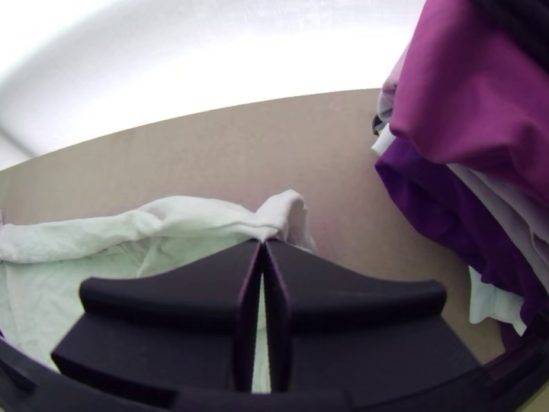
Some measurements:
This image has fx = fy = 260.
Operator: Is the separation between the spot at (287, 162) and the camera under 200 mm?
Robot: No.
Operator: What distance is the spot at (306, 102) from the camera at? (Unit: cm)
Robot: 26.1
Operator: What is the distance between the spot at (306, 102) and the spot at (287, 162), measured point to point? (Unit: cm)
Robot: 7.6
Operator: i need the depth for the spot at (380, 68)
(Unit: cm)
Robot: 27.5
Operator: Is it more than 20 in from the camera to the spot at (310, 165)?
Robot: No.
